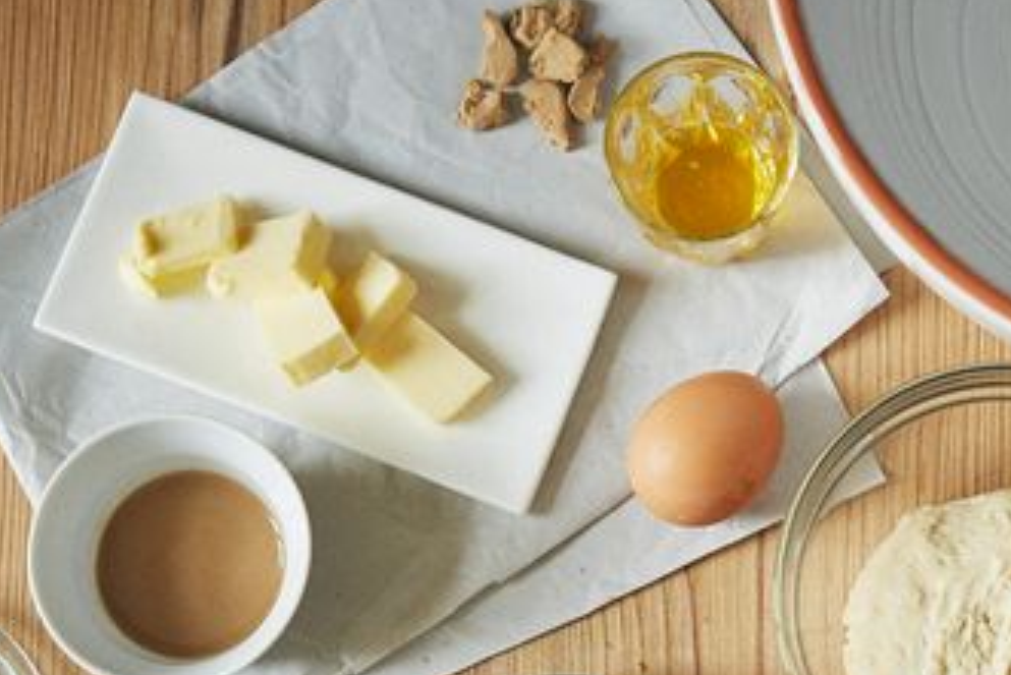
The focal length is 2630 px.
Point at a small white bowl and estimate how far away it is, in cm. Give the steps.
Location: (99, 502)
Edge pixels: (56, 636), (258, 444)
Size in the image = sqrt((258 - 56)^2 + (636 - 444)^2) = 279 px
Physical size: about 10.0 cm
Depth = focal length * physical size / size in the image = 2630 * 10.0 / 279 = 94.3 cm
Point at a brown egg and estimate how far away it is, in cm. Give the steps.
Location: (707, 447)
Edge pixels: (642, 502), (768, 389)
Size in the image = sqrt((768 - 642)^2 + (502 - 389)^2) = 169 px
Physical size: about 6.0 cm
Depth = focal length * physical size / size in the image = 2630 * 6.0 / 169 = 93.4 cm
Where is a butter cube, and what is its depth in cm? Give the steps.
Location: (429, 371)
Edge pixels: (386, 340), (471, 401)
Size in the image = sqrt((471 - 386)^2 + (401 - 340)^2) = 105 px
Physical size: about 3.8 cm
Depth = focal length * physical size / size in the image = 2630 * 3.8 / 105 = 95.2 cm
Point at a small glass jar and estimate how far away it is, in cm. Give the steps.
Location: (700, 154)
Edge pixels: (685, 53), (719, 261)
Size in the image = sqrt((719 - 685)^2 + (261 - 53)^2) = 211 px
Physical size: about 7.8 cm
Depth = focal length * physical size / size in the image = 2630 * 7.8 / 211 = 97.2 cm
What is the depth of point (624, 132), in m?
0.974
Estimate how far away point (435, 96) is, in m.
0.980
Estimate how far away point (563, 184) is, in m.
0.981
